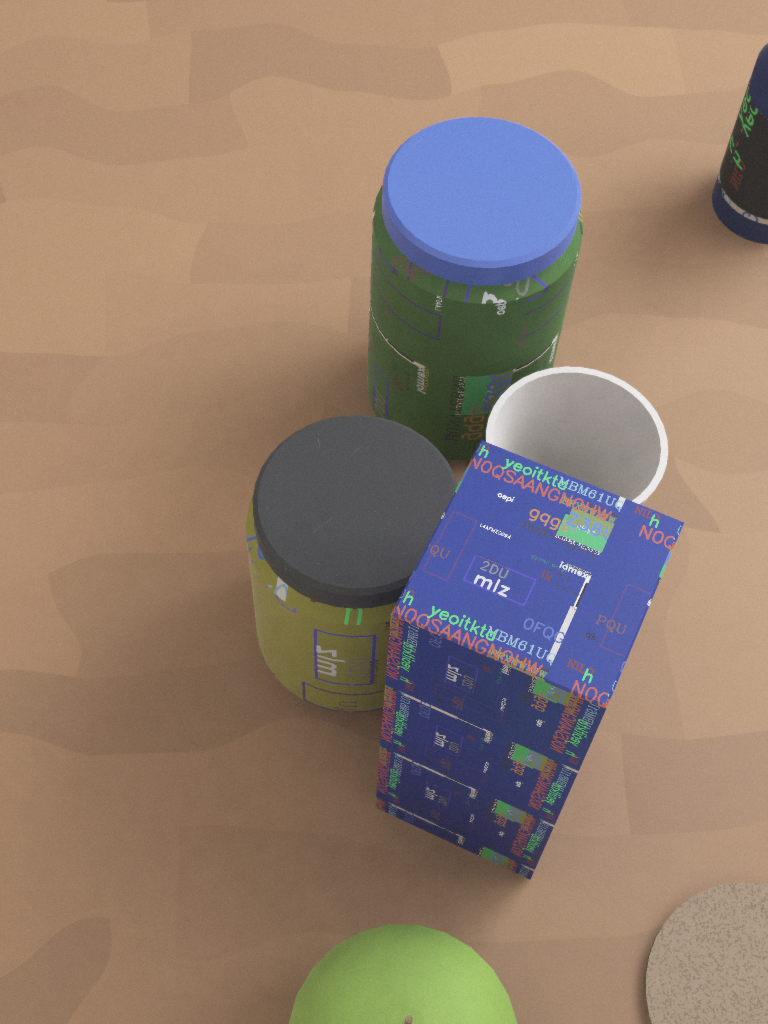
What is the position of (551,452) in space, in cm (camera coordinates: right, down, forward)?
(7.7, -2.7, 65.6)

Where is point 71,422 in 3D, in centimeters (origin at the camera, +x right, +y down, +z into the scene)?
(-15.1, -4.3, 68.9)

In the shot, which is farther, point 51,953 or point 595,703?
point 51,953

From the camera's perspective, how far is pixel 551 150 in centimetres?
58.9

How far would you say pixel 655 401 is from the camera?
0.706m

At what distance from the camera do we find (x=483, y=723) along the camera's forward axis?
47.3 cm

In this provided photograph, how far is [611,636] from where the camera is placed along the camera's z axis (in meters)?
0.433

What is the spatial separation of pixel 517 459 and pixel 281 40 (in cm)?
45.2

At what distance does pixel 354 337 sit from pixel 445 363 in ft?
0.385

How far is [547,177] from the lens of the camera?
1.909 ft

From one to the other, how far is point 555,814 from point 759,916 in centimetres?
12.5

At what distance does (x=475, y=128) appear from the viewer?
594 mm

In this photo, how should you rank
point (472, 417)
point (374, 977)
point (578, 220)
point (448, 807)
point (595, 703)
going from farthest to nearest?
1. point (472, 417)
2. point (578, 220)
3. point (448, 807)
4. point (374, 977)
5. point (595, 703)

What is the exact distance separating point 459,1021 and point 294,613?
0.519ft

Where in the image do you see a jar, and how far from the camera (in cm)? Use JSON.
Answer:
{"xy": [340, 551], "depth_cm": 52.9}

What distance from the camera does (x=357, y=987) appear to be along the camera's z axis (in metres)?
0.493

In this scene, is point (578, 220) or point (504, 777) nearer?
point (504, 777)

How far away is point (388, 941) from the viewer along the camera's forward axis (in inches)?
19.97
